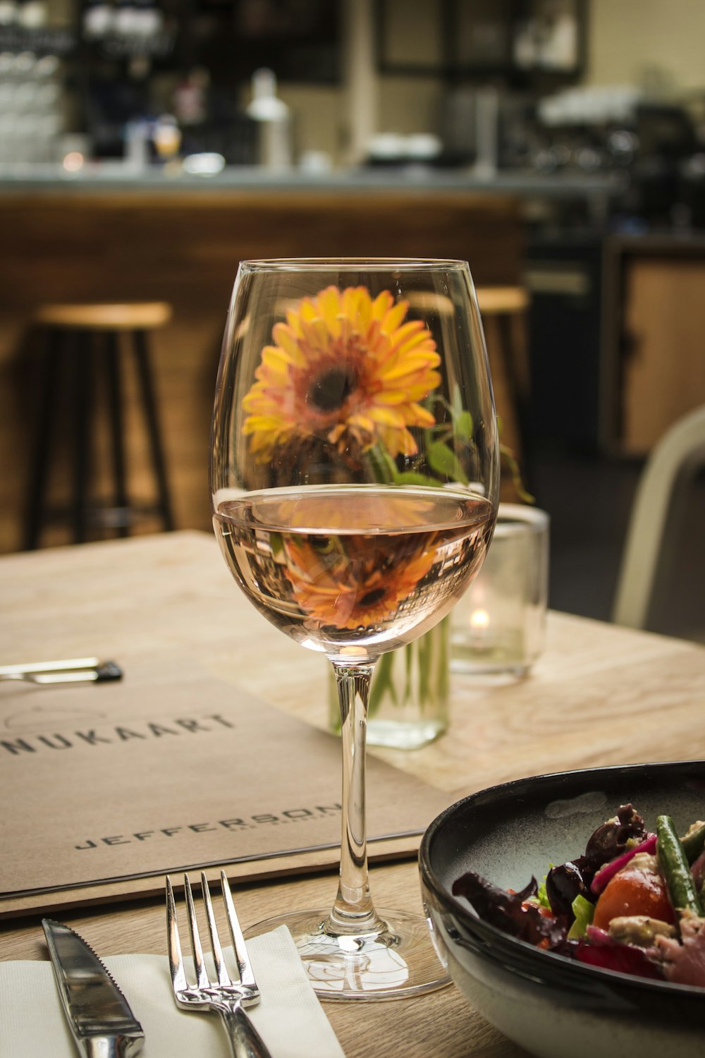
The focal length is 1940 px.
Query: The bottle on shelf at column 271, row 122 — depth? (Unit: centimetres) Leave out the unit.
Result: 457.9
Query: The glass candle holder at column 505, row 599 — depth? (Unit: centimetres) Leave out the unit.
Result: 84.5
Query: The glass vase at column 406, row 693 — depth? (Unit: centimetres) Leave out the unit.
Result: 76.0
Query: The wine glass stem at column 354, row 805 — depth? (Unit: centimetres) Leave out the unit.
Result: 57.6
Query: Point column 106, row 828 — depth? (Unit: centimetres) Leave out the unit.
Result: 65.9
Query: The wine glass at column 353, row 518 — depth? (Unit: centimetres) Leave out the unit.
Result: 58.4
